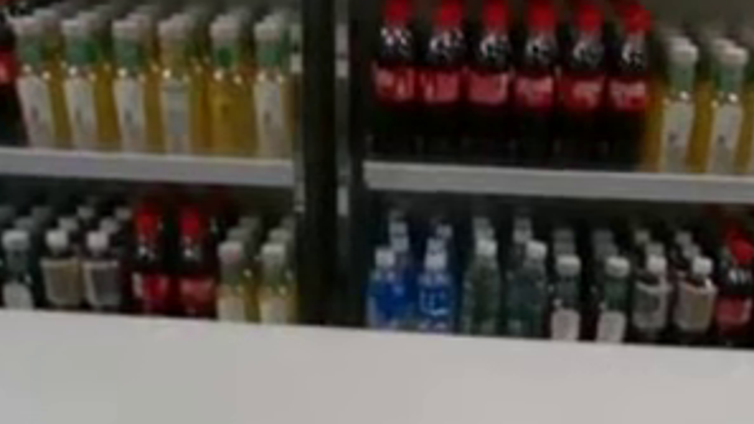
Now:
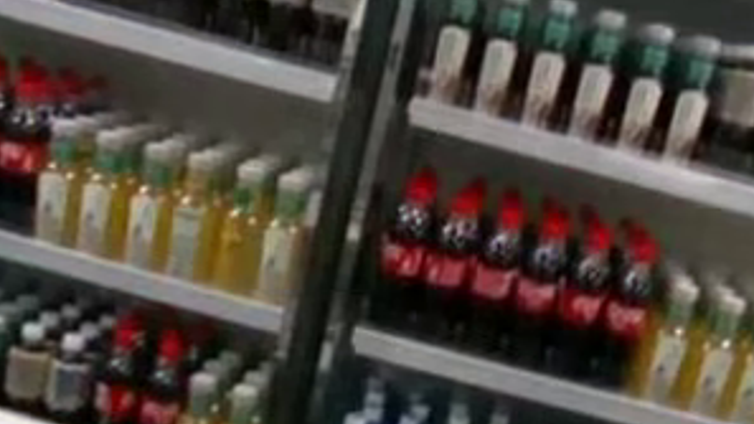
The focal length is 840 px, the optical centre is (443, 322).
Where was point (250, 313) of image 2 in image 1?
[259, 173]
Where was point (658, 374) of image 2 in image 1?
[671, 143]
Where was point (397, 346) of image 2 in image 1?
[409, 173]
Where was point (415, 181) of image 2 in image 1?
[390, 1]
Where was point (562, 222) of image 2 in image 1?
[547, 9]
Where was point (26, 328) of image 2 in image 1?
[50, 237]
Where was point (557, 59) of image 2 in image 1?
out of view
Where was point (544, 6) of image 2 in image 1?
out of view
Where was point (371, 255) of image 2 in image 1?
[364, 87]
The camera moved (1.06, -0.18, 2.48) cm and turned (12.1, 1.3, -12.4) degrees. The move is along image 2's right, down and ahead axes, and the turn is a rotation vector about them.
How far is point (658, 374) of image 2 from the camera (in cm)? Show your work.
Match in image 1: (671, 143)
Lens distortion: small
Without the rotation = (671, 143) rotated by (-12.1, -1.3, 12.4) degrees = (661, 372)
Parallax in x = 661 - 658 = 3 px, too small to triangulate
Estimated depth ≈ 131.4 cm
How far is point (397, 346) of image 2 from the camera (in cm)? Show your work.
Match in image 1: (409, 173)
Lens distortion: small
Without the rotation = (409, 173) rotated by (-12.1, -1.3, 12.4) degrees = (404, 345)
Parallax in x = 404 - 397 = 7 px, too small to triangulate
Estimated depth ≈ 128.0 cm
